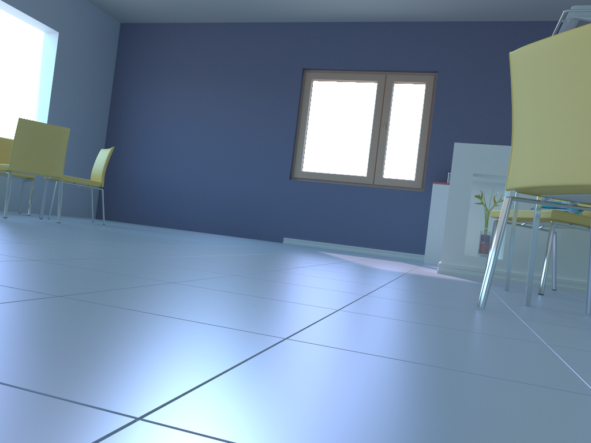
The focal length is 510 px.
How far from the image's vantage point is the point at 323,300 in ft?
3.84

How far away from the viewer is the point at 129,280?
3.69 ft

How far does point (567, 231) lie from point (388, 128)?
284cm

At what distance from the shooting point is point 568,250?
290 centimetres

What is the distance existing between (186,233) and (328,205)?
157 cm

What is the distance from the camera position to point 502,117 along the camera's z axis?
16.8ft

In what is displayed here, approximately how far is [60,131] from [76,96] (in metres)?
2.47

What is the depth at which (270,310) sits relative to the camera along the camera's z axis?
0.94 metres

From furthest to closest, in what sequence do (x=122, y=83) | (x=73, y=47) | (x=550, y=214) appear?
(x=122, y=83)
(x=73, y=47)
(x=550, y=214)

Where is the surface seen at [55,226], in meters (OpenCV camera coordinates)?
(-1.46, 0.03, 3.11)

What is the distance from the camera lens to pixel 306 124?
5741 millimetres

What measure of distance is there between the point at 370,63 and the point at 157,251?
4.11m

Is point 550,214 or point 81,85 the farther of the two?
point 81,85

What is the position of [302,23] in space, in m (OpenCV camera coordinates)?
(0.08, -2.24, 5.77)

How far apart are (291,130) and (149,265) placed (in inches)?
174

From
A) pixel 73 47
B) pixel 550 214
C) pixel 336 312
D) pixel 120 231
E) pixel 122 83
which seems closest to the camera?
pixel 336 312

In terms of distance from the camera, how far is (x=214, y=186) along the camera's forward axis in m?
5.98

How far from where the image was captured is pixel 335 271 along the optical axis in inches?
86.0

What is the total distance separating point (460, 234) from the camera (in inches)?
121

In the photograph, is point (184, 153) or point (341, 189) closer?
point (341, 189)

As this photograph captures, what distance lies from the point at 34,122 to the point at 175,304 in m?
3.25

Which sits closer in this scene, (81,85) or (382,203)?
(382,203)

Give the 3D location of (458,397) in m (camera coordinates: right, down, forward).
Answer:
(0.17, 0.18, 0.53)
